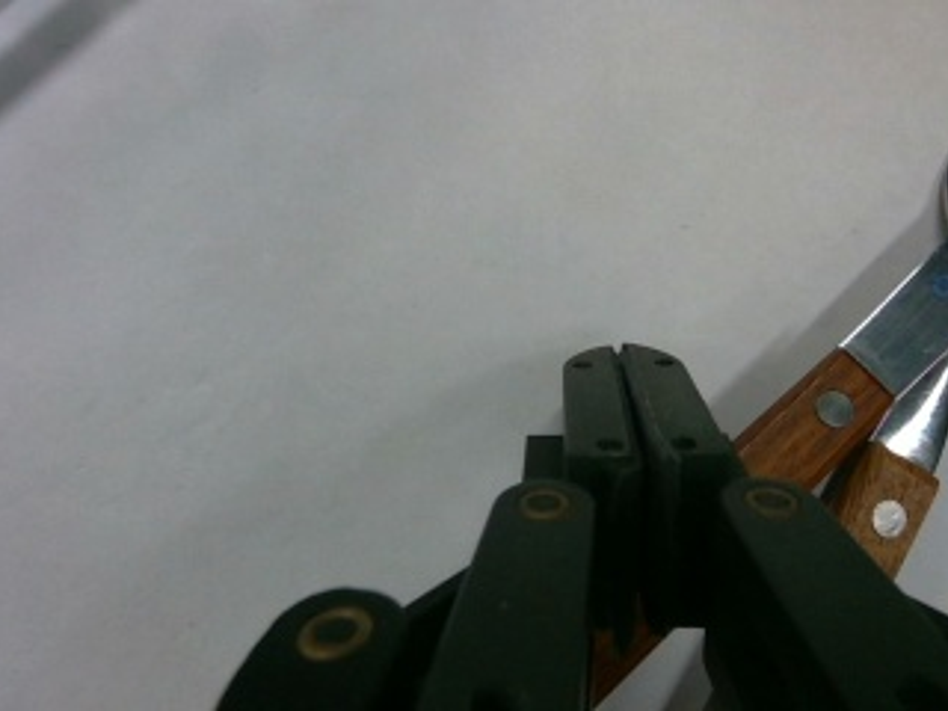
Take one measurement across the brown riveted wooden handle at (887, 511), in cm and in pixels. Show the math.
Actual span ≈ 1.3 cm
Endpoints: (840, 486), (916, 527)
Apparent span = √((916 - 840)² + (527 - 486)²) = 86 px
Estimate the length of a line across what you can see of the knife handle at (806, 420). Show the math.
Actual span ≈ 1.3 cm
Endpoints: (784, 397), (841, 457)
Apparent span = √((841 - 784)² + (457 - 397)²) = 83 px
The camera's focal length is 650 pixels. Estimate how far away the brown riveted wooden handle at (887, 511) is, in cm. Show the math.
Depth = focal length · actual span / apparent span = 650 · 1.3 / 86 = 9.8 cm
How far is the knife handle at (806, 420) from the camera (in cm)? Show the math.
Depth = focal length · actual span / apparent span = 650 · 1.3 / 83 = 10.2 cm
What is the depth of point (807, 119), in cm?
12.4
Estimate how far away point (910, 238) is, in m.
0.123
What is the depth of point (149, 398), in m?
0.101
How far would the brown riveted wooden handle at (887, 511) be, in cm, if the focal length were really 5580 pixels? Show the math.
Depth = focal length · actual span / apparent span = 5580 · 1.3 / 86 = 84.3 cm
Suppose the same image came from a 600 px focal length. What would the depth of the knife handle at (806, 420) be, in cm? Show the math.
Depth = focal length · actual span / apparent span = 600 · 1.3 / 83 = 9.4 cm
